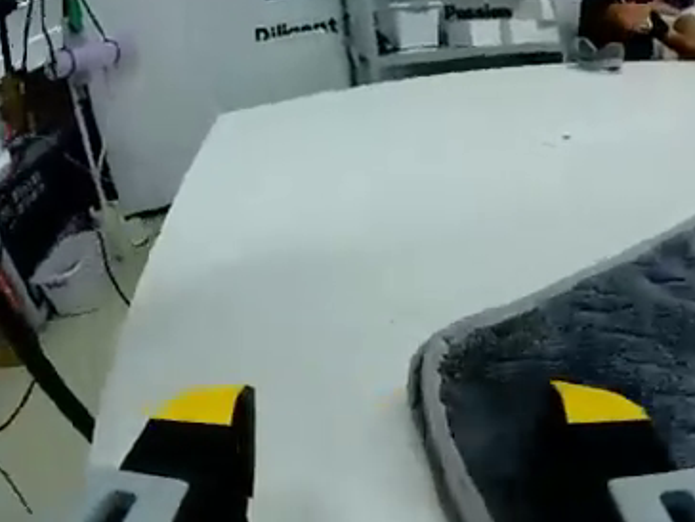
How far back from the lens is pixel (354,236)? Tell me briefly.
=> Estimated at 32 cm.
From the camera, how far is pixel (556,83)? Tell me briefly.
=> Roughly 72 cm.
how far away is pixel (470,500) from the camera in this shot
Answer in a sentence.
=> That's 11 cm.
how much deeper in the frame is pixel (151,12) than pixel (533,327)
Answer in a sentence.
=> It's 170 cm farther away.
distance camera pixel (333,360)
Answer in a sentence.
=> The camera is 21 cm from pixel (333,360).
Need depth of pixel (134,236) from the camera. Tell me briefly.
=> Maybe 226 cm.
What is the distance between pixel (333,360) and pixel (134,236), measured point to point? Tell me briefly.
=> Estimated: 244 cm.
